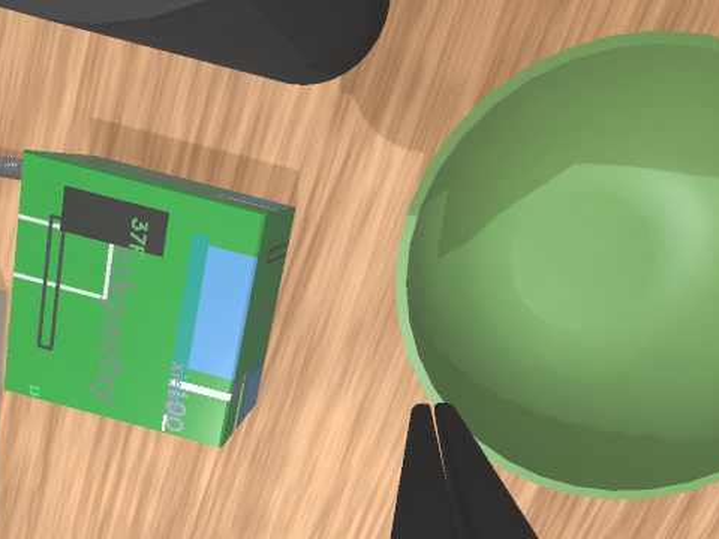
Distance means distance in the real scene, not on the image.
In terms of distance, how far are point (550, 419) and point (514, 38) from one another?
13.3 cm

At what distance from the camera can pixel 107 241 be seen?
0.15 metres

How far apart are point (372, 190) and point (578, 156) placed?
7.4 cm

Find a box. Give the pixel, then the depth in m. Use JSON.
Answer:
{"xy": [143, 294], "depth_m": 0.154}

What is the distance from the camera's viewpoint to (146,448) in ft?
0.67

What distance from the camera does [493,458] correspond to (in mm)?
133

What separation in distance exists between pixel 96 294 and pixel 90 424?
82 millimetres

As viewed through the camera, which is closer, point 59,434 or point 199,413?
point 199,413

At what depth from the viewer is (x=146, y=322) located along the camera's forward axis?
15.6 cm

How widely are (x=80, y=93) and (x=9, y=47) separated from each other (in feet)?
0.10

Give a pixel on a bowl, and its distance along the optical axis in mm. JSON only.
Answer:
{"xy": [643, 264], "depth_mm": 155}

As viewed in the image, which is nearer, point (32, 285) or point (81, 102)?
point (32, 285)

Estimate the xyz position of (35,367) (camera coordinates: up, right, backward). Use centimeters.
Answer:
(-3.3, -10.9, -16.6)

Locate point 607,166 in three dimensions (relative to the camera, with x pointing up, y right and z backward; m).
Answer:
(0.036, 0.087, -0.150)

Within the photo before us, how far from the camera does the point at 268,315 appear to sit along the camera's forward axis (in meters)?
0.18

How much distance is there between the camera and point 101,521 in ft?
0.71

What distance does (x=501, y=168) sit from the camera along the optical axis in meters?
0.15

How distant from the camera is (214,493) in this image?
0.20 m
